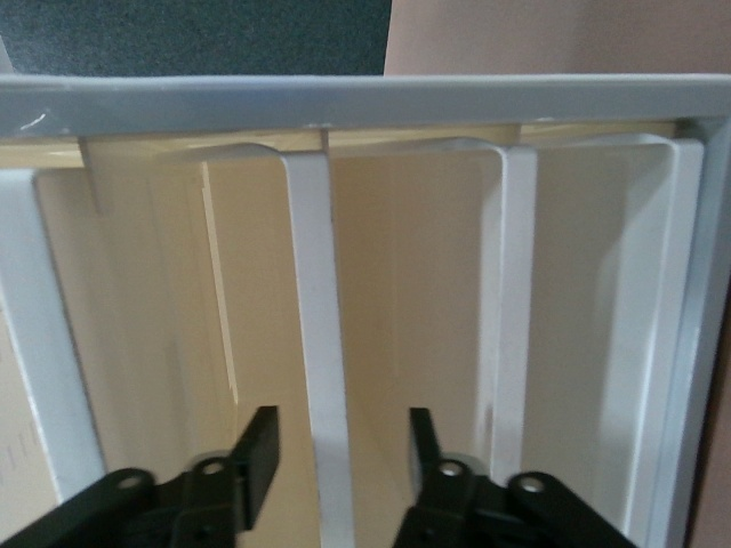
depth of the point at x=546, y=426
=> I'd estimate 0.250 meters.
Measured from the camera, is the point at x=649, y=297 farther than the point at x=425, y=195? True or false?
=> False.
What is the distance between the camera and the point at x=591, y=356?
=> 0.212 meters, roughly.
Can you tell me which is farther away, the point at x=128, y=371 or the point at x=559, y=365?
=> The point at x=559, y=365 is farther.
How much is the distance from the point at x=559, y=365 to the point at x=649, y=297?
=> It comes to 0.069 meters.
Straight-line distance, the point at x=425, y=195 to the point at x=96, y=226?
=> ~0.153 meters
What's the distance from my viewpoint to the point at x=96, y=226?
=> Close to 0.120 meters.
